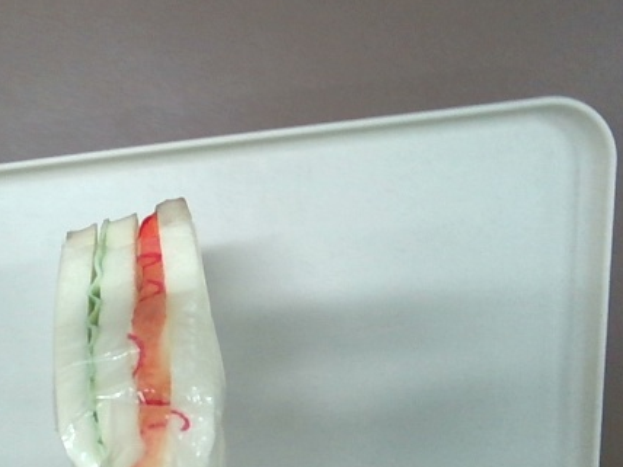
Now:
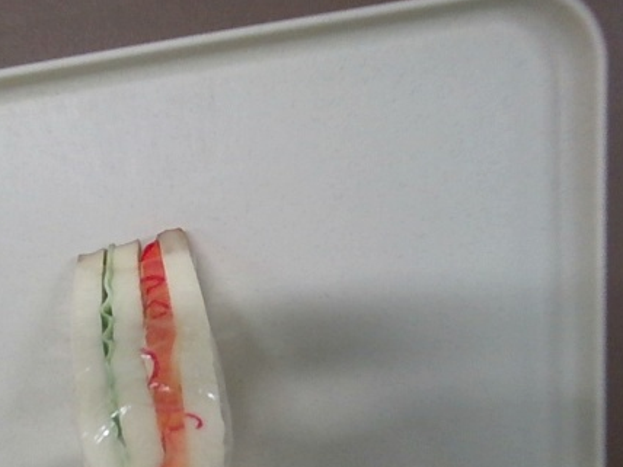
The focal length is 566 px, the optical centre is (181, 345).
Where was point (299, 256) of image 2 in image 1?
[368, 294]
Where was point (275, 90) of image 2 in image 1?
[359, 167]
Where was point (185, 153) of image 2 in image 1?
[286, 212]
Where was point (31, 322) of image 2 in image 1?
hidden
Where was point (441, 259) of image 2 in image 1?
[479, 301]
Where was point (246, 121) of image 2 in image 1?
[335, 189]
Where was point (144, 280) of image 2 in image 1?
moved
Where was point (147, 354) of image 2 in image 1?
moved
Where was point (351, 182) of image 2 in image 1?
[413, 239]
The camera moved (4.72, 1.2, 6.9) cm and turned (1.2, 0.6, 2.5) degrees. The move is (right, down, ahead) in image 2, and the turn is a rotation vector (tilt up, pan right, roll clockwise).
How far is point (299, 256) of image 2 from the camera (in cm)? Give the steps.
Same point in image 1: (368, 294)
Lens distortion: small
With the camera's turn undone = (368, 294) rotated by (-1.2, -0.6, -2.5) degrees = (359, 298)
Disparity in x = 359 − 299 = 60 px
Pixels from centre = 359 − 181 = 178 px
Depth = (focal length × move right − pixels from centre × move ahead) ÷ disparity = (566 × 4.72 − 178 × 6.9) ÷ 60 = (2671.52 − 1228.2) ÷ 60 = 1443.32 ÷ 60 = 24.1 cm
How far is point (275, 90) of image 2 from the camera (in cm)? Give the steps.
Same point in image 1: (359, 167)
Lens distortion: small
With the camera's turn undone = (359, 167) rotated by (-1.2, -0.6, -2.5) degrees = (344, 173)
Disparity in y = 173 − 90 = 83 px
Pixels from centre = 173 − 345 = -172 px
Depth = (focal length × move down − pixels from centre × move ahead) ÷ disparity = (566 × 1.2 − (-172) × 6.9) ÷ 83 = (679.2 − (-1186.8)) ÷ 83 = 1866 ÷ 83 = 22.5 cm
